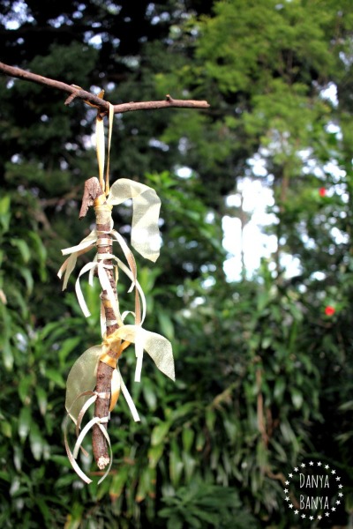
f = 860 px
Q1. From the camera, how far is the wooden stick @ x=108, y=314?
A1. 32.4 inches

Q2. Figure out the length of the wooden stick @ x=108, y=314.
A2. 10.6 inches

